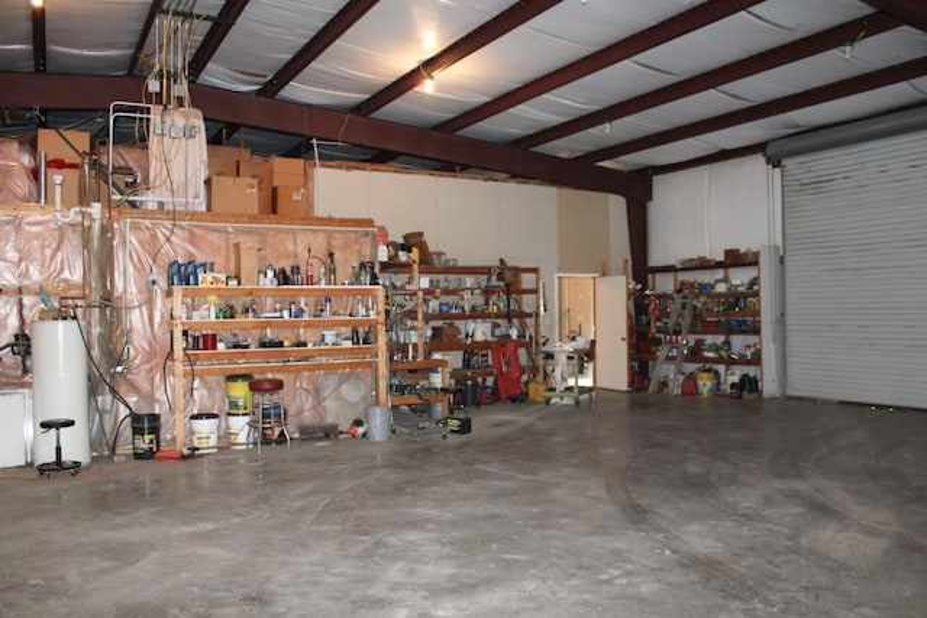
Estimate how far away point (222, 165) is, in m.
9.297
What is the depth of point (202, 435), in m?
7.570
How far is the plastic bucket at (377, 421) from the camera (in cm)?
814.8
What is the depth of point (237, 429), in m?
7.879
